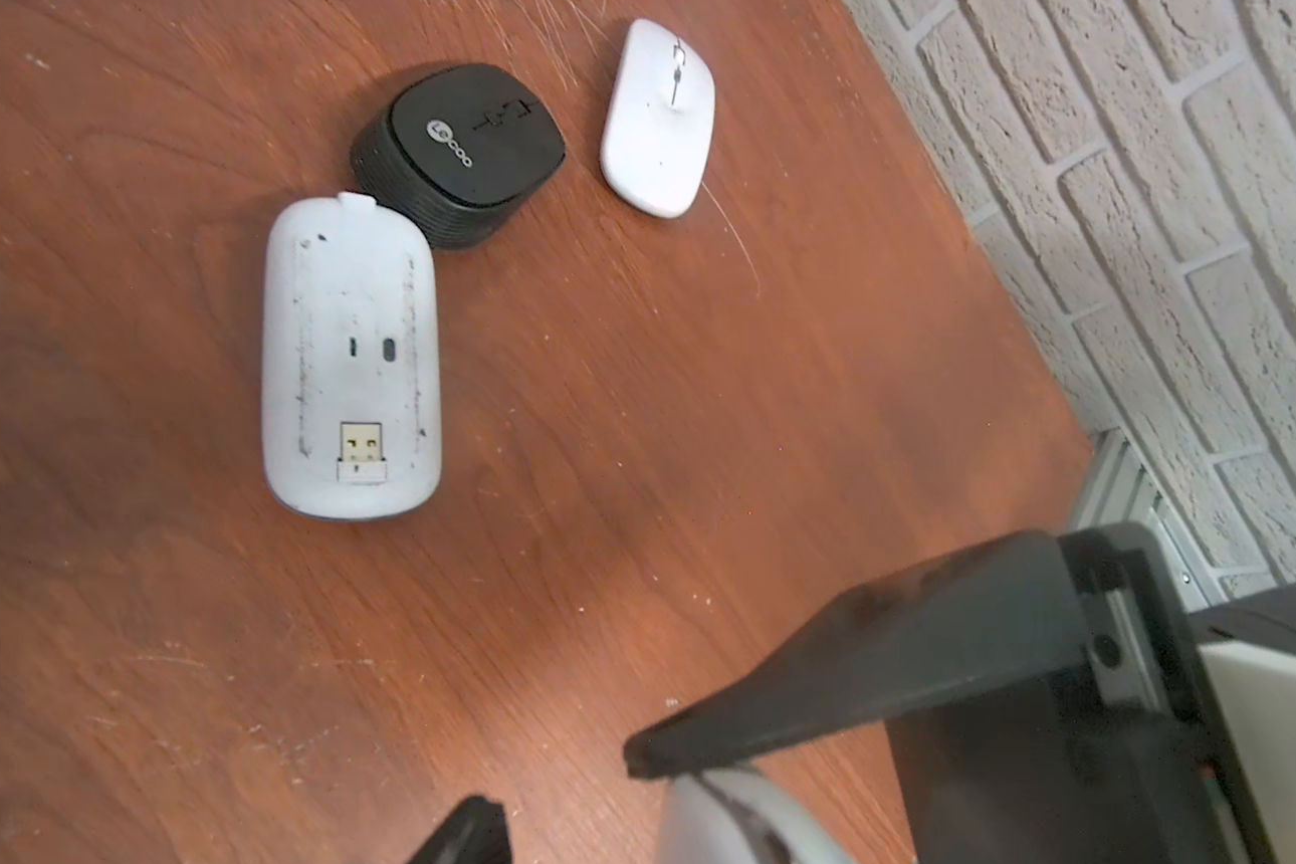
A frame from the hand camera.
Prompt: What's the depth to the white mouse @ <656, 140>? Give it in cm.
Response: 35

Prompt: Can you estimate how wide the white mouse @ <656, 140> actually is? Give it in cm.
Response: 6

